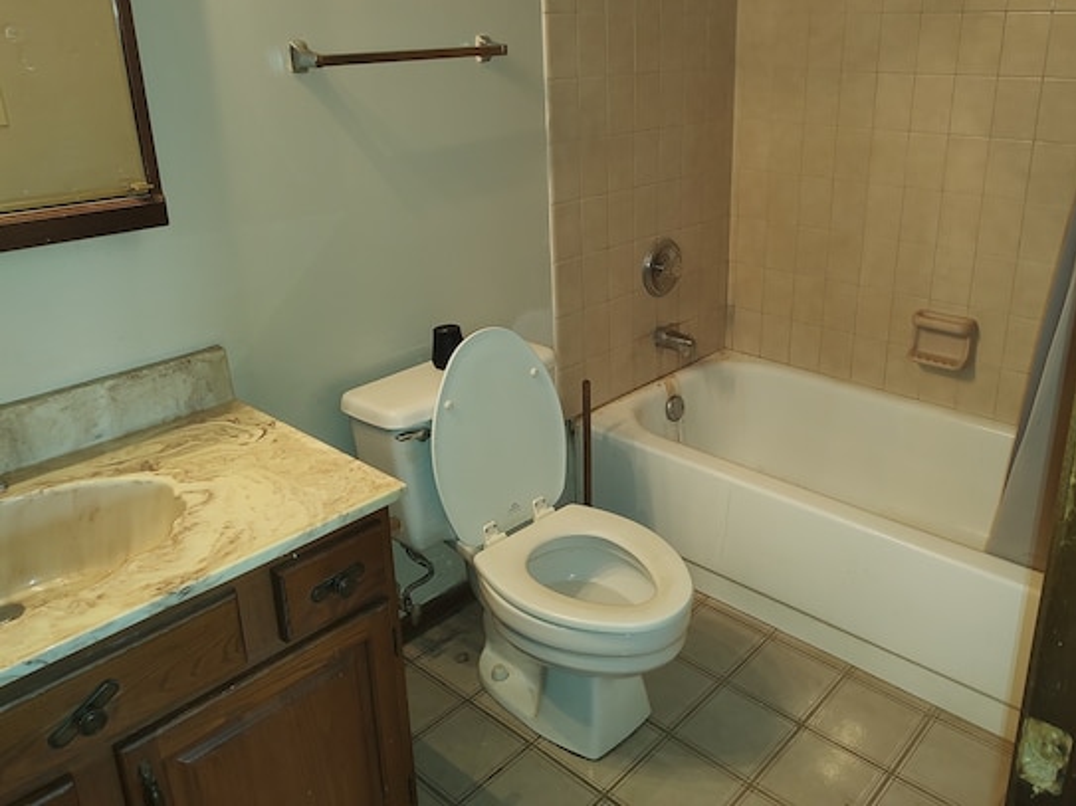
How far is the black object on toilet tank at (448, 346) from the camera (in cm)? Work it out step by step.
Edge pixels: (446, 323), (443, 371)
Actual span ≈ 11.0 cm
Apparent span = √((446 - 443)² + (371 - 323)²) = 48 px
Focal length ≈ 890 px
Distance = focal length × actual span / apparent span = 890 × 11.0 / 48 = 204.0 cm
